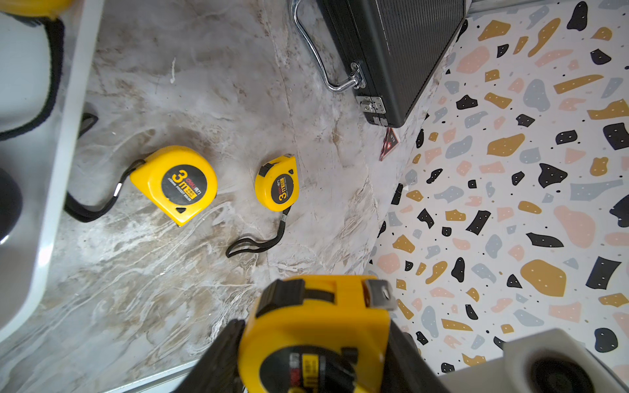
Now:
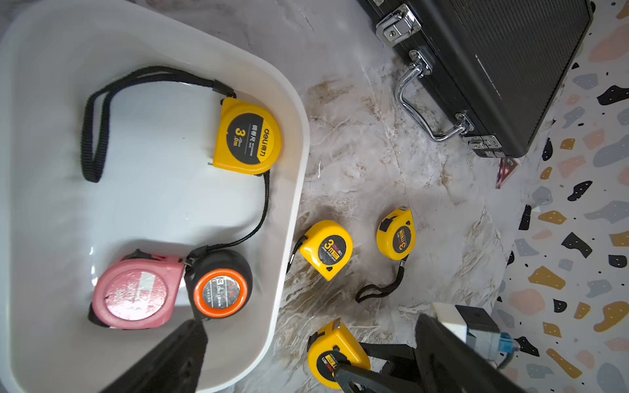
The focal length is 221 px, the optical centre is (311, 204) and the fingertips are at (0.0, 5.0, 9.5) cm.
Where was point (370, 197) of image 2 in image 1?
[251, 134]
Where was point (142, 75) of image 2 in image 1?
out of view
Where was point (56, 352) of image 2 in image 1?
out of view
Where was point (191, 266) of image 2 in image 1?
out of view
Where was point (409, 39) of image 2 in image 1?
out of view
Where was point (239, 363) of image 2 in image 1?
out of view
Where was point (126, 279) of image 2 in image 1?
out of view
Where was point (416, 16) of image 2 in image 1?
out of view
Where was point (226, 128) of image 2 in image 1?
out of view
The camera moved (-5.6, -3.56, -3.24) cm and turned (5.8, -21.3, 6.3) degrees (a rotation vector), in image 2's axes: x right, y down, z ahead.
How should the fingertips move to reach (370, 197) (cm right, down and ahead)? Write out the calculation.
Same point in image 1: (251, 134)
Lens distortion: small
Without the rotation = (251, 134) rotated by (-5.8, 21.3, -6.3) degrees = (329, 162)
Parallax in x = 329 − 370 = -41 px
Pixels from centre = 329 − 311 = 18 px
Depth = (focal length × move right − pixels from centre × move ahead) / parallax = (221 × (-5.6) − 18 × (-3.24)) / (-41) = (-1237.6 − (-58.32)) / (-41) = -1179.28 / (-41) = 28.8 cm
Right of the camera ≈ 7.8 cm
Down from the camera ≈ -0.8 cm
Offset = (right, down, depth) − fingertips = (7.8, -0.8, 28.8) − (0.0, 5.0, 9.5) = (7.8, -5.8, 19.3) cm
Would closing now pinch that exact spot? no
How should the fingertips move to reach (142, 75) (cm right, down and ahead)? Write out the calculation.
Same point in image 1: out of view, so can't triangulate
Depth ≈ 16.8 cm
Right of the camera ≈ -12.8 cm
Down from the camera ≈ -9.2 cm
Offset = (right, down, depth) − fingertips = (-12.8, -9.2, 16.8) − (0.0, 5.0, 9.5) = (-12.8, -14.2, 7.3) cm
Would closing now pinch that exact spot? no
